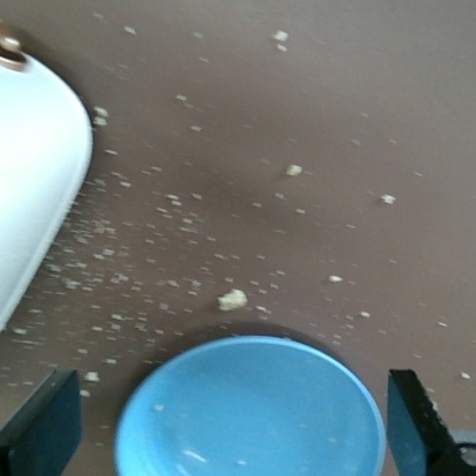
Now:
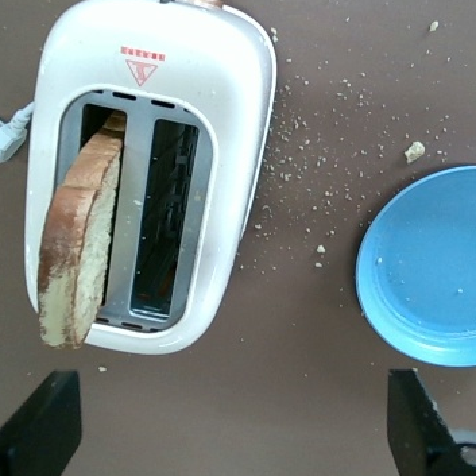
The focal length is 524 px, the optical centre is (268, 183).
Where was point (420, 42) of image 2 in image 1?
[273, 182]
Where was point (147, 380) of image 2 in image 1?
out of view
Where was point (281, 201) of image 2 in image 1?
[57, 310]
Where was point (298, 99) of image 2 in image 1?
[111, 199]
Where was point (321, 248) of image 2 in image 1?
[92, 376]
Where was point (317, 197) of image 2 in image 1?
[103, 317]
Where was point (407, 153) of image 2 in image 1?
[224, 300]
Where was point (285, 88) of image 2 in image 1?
[96, 182]
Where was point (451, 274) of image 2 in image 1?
[236, 442]
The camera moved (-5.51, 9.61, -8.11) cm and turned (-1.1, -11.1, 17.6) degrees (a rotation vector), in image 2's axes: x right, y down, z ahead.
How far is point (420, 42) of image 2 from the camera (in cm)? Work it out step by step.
In image 1: (273, 182)
Lens distortion: small
With the camera's turn undone = (273, 182) rotated by (1.1, 11.1, -17.6) degrees = (372, 155)
Disparity in y = 155 - 42 = 113 px
Pixels from centre = 155 - 183 = -28 px
Depth = (focal length * move down - pixels from centre * move ahead) / disparity = (524 * 9.61 - (-28) * (-8.11)) / 113 = (5035.64 - 227.08) / 113 = 4808.56 / 113 = 42.6 cm
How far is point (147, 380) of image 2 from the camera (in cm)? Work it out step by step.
In image 1: out of view, so can't triangulate
Depth: about 53.8 cm
